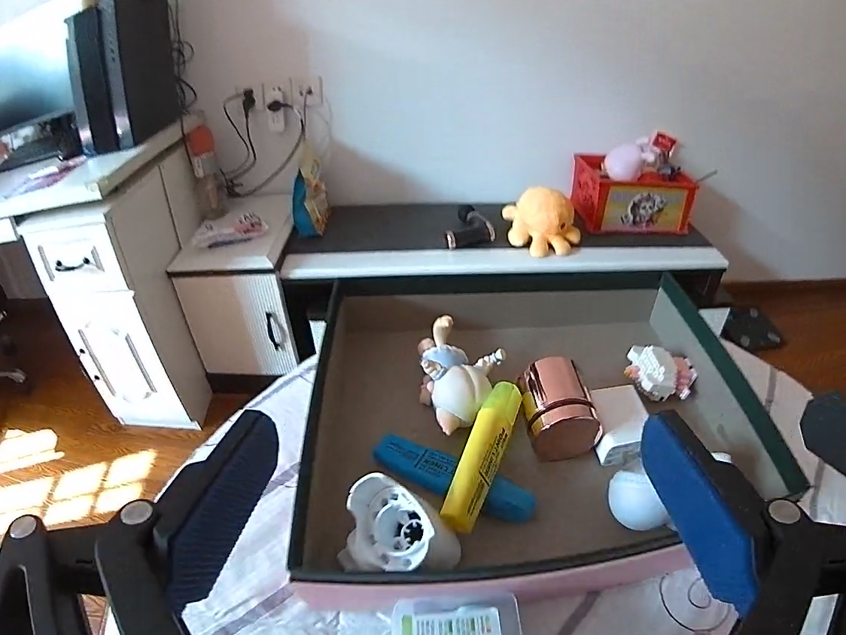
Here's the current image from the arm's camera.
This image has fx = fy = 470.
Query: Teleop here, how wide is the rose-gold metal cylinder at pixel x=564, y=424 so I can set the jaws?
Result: Roughly 4.2 centimetres
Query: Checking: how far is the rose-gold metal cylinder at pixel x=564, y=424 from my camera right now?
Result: Roughly 26.0 centimetres
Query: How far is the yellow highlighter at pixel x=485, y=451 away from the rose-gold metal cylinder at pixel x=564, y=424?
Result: Roughly 5.1 centimetres
